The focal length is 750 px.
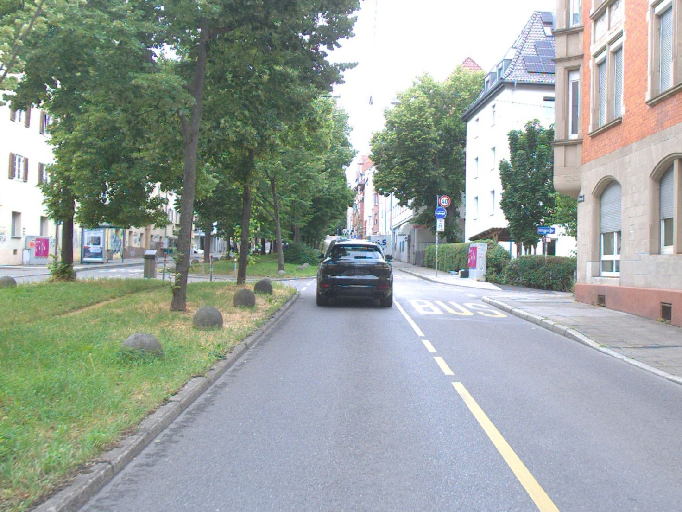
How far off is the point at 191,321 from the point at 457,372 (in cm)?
553

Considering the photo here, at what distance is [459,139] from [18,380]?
5660 centimetres

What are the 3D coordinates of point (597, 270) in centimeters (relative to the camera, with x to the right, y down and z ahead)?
(720, 38, 2058)

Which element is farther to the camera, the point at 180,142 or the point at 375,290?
the point at 375,290

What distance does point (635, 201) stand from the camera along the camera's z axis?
691 inches

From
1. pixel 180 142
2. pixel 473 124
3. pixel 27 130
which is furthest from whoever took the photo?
pixel 473 124

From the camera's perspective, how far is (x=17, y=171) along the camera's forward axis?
140ft

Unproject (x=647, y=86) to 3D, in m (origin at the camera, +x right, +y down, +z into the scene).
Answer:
(7.06, -3.71, 16.80)

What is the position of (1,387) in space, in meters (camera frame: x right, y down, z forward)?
(-2.90, 1.07, 6.61)

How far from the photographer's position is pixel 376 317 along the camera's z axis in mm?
16337

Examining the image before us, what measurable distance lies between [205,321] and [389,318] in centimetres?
492

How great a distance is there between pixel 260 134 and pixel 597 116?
31.0ft

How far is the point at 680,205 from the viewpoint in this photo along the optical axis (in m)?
15.4

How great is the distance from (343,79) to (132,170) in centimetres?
609

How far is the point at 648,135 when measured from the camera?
1683 cm

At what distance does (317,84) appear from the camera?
15635mm

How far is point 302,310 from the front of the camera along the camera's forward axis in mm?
18084

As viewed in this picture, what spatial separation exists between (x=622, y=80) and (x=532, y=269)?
16.9 m

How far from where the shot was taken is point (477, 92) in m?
60.6

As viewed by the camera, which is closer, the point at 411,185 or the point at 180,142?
the point at 180,142

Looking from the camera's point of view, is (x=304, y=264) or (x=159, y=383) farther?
(x=304, y=264)

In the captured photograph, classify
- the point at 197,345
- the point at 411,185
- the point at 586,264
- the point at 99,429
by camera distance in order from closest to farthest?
the point at 99,429, the point at 197,345, the point at 586,264, the point at 411,185

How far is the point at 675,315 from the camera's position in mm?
15095
